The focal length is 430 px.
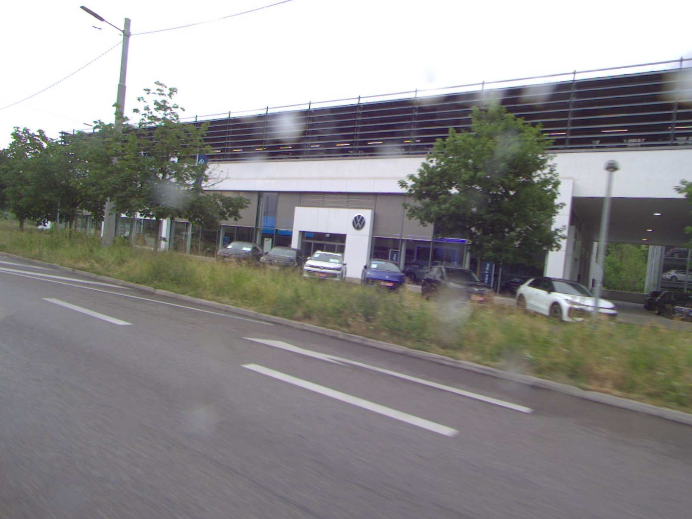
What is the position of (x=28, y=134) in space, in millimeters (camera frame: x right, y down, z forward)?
(-22030, -8364, 31425)

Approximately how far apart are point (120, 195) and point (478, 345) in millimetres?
14160

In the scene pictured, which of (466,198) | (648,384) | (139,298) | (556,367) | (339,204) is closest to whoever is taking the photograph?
(648,384)

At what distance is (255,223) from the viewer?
37.2 meters

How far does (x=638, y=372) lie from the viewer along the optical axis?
667cm

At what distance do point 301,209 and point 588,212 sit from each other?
68.5 feet

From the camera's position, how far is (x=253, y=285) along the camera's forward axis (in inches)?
468

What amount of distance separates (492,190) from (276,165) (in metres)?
23.9

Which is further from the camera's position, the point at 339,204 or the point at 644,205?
the point at 339,204

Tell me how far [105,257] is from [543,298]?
651 inches

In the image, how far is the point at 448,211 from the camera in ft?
55.8

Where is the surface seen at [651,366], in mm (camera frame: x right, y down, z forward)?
(5005, 1691, 6659)

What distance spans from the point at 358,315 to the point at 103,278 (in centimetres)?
972

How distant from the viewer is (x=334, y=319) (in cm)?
972

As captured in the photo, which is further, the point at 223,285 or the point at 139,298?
the point at 223,285

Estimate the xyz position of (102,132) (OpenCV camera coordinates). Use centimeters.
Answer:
(-971, -487, 1789)

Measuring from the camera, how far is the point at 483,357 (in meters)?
7.77

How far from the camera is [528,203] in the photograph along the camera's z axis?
16.7 metres

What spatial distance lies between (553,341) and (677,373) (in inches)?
77.8

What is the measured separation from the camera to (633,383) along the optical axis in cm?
651

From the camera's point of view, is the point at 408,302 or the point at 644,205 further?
the point at 644,205

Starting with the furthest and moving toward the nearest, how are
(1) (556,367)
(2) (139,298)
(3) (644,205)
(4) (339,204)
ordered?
(4) (339,204)
(3) (644,205)
(2) (139,298)
(1) (556,367)

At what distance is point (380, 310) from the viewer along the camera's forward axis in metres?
10.0
